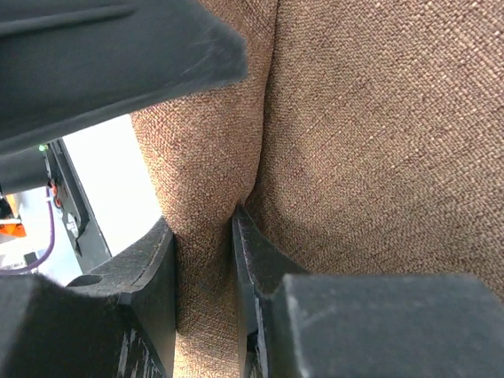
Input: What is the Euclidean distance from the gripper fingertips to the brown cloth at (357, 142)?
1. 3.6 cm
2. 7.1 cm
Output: 2
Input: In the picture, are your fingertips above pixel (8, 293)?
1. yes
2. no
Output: 1
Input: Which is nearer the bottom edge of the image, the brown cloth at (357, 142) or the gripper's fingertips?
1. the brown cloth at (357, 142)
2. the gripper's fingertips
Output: 2
